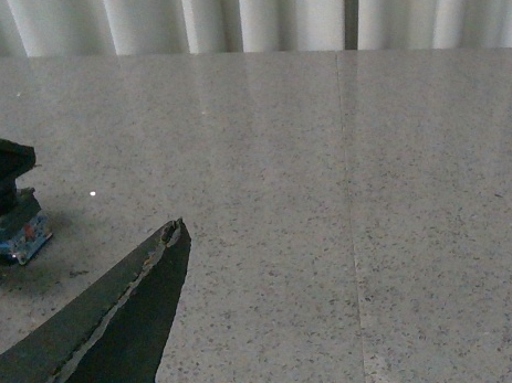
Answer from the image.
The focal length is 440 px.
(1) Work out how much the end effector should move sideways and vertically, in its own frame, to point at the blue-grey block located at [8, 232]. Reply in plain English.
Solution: To line the gripper up with the blue-grey block located at [8, 232] in its own frame, it should move 205 mm left and 124 mm down.
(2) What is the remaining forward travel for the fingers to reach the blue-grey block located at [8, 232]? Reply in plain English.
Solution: Something like 131 mm.
